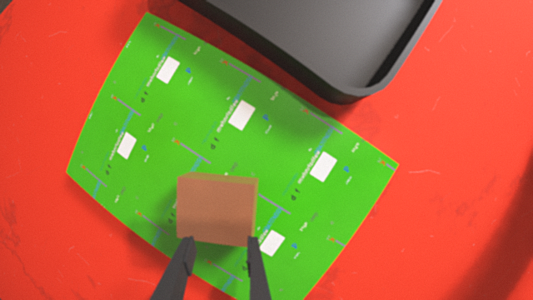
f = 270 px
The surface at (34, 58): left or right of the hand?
From what I can see, left.
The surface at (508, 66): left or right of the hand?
From what I can see, right.
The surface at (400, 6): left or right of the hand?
From what I can see, right.
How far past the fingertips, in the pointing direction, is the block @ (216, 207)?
It's 0.021 m.
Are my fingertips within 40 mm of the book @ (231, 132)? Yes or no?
No.
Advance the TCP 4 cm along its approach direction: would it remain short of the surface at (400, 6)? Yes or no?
Yes.
